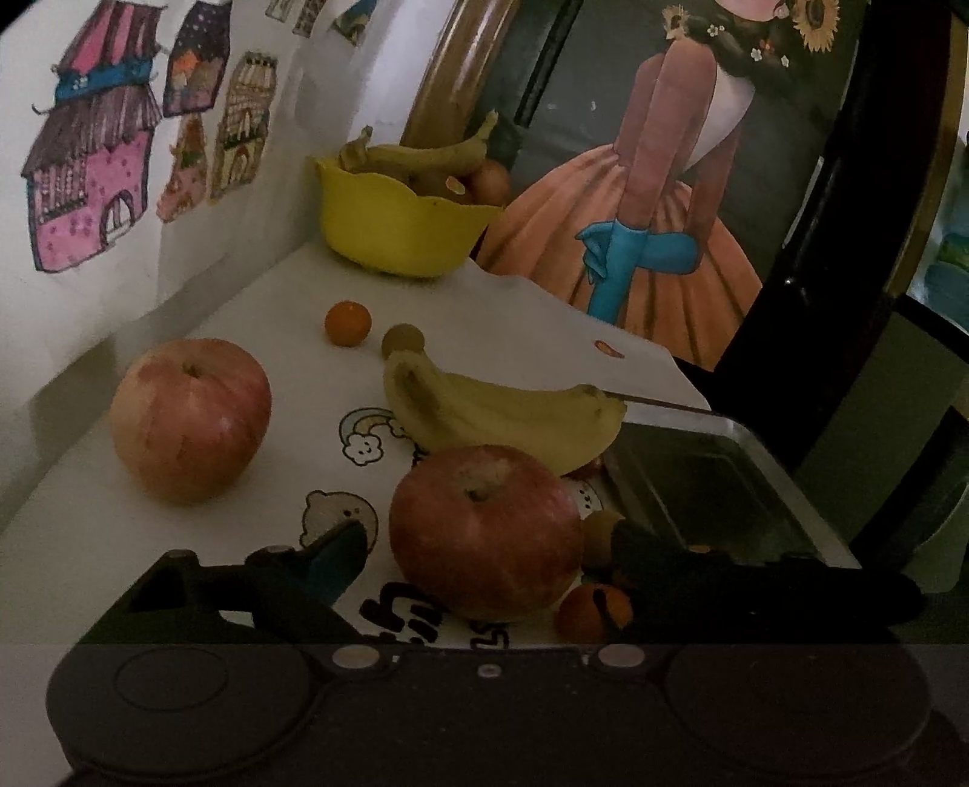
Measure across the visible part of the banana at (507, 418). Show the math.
Real span ~ 12.2 cm
Opposite edges: (386, 395), (614, 439)
Apparent span = sqrt((614 - 386)**2 + (439 - 395)**2) = 232 px
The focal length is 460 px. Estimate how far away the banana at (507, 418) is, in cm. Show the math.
Depth = focal length * real span / apparent span = 460 * 12.2 / 232 = 24.2 cm
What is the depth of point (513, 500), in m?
0.142
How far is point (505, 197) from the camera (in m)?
0.440
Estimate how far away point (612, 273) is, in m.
0.825
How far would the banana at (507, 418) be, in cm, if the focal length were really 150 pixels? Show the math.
Depth = focal length * real span / apparent span = 150 * 12.2 / 232 = 7.9 cm
